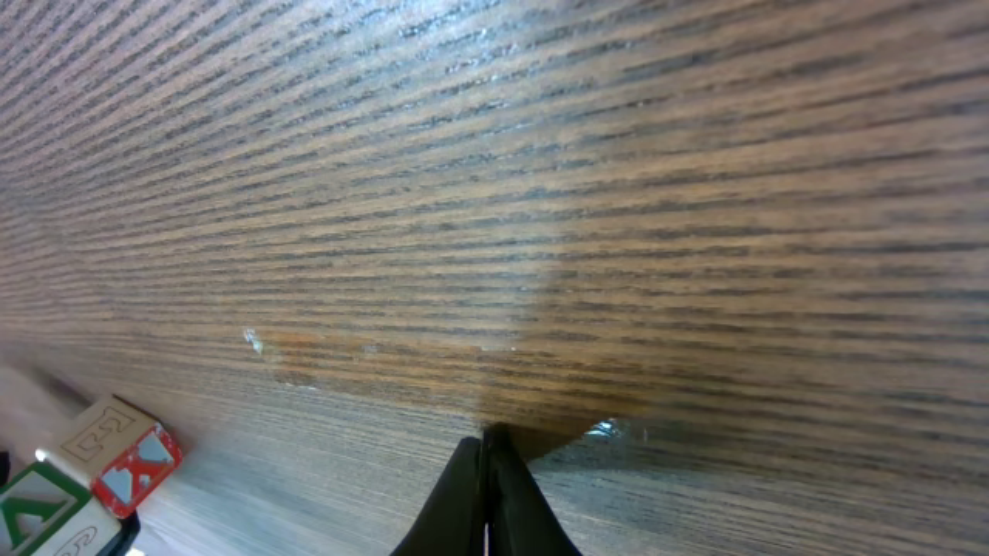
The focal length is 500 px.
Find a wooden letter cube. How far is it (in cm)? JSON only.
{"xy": [118, 453], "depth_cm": 18.6}
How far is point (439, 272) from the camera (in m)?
0.07
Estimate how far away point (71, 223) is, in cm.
12.1
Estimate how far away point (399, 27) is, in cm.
5.4
